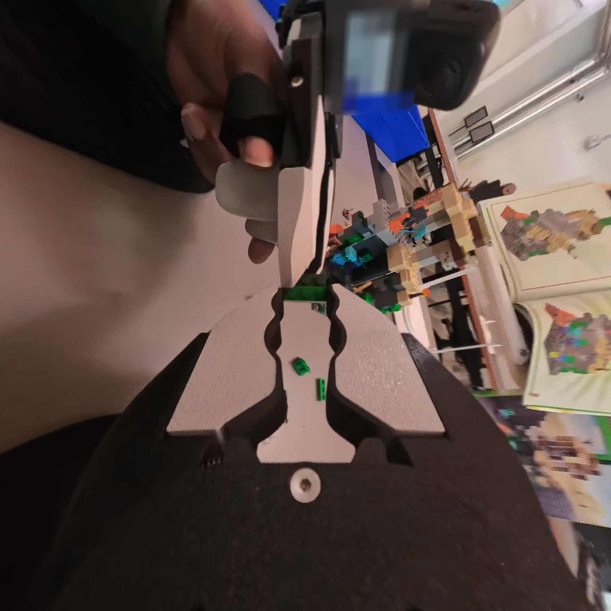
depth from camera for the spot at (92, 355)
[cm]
15.0 centimetres.
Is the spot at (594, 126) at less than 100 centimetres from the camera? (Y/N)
N.
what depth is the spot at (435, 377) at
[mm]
77 millimetres.
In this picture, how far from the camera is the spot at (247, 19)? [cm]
13.3 centimetres.
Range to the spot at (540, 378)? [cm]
36.6 centimetres.
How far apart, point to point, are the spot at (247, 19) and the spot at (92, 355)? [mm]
202 millimetres.
